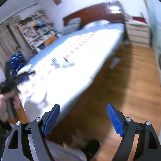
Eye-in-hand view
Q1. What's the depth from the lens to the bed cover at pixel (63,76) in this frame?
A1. Looks like 37 cm.

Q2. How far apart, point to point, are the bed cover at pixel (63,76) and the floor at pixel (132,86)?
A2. I get 71 cm.

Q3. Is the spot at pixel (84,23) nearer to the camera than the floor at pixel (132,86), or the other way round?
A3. The closer one is the floor at pixel (132,86).

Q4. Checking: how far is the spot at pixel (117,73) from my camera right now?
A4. I'd say 87 cm.

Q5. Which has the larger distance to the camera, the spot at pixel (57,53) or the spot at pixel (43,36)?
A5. The spot at pixel (43,36) is further away.

